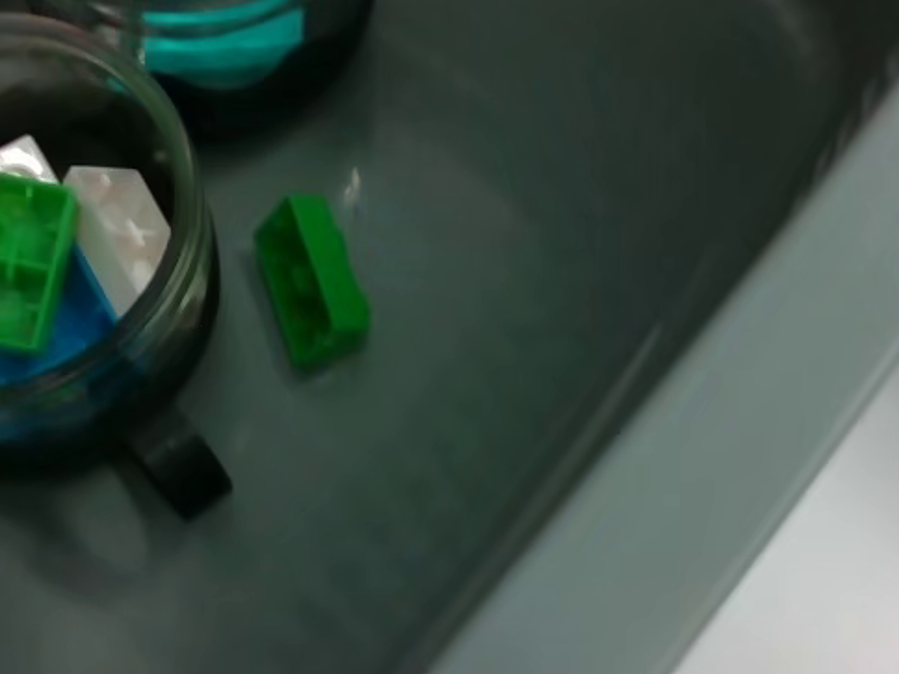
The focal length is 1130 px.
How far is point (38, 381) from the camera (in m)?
0.180
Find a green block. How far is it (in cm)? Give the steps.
Pixel: (311, 277)
Edges: (284, 200), (337, 359)
Apparent size = √((337 − 284)² + (359 − 200)²) = 168 px
True size ≈ 3.3 cm
Distance from the camera = focal length × true size ÷ apparent size = 1130 × 3.3 ÷ 168 = 22.2 cm
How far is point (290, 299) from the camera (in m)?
0.229
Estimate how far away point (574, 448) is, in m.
0.227
